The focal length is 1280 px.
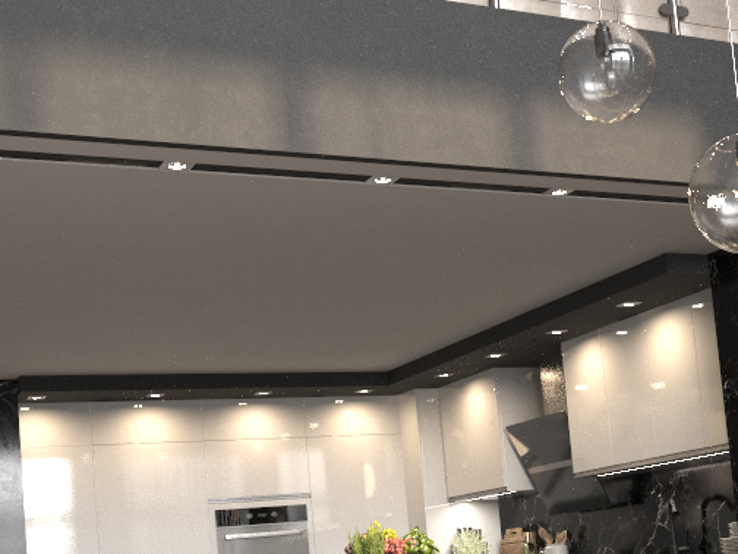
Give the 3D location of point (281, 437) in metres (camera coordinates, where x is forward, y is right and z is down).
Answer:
(9.07, -0.61, 1.13)

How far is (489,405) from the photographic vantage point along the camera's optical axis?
857 centimetres

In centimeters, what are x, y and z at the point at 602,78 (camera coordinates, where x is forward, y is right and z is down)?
(237, 43, -36)

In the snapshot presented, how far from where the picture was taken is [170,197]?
4703 mm

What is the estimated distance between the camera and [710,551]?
6.99m

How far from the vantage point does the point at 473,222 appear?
17.4 ft

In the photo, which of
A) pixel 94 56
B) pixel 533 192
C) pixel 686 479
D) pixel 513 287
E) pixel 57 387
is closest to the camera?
pixel 94 56

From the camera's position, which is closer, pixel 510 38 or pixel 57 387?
pixel 510 38

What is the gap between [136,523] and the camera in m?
8.53

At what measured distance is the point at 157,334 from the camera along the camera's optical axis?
7.12 metres

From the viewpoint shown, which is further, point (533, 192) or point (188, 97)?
point (533, 192)

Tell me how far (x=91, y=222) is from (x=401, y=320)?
261 centimetres

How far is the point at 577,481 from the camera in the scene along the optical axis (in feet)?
26.0

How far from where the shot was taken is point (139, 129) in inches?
162

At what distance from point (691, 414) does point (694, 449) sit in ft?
0.61

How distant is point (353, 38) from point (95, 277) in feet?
6.19

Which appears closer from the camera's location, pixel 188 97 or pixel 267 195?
pixel 188 97

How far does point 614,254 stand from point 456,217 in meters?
1.15

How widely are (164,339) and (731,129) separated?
3.48 meters

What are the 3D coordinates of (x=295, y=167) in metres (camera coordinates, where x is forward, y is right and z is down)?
(4.47, -0.24, -0.36)

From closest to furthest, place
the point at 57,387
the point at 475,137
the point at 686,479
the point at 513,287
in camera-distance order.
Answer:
the point at 475,137 → the point at 513,287 → the point at 686,479 → the point at 57,387

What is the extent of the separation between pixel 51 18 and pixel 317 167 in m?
0.95

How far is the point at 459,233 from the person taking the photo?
5.47 meters
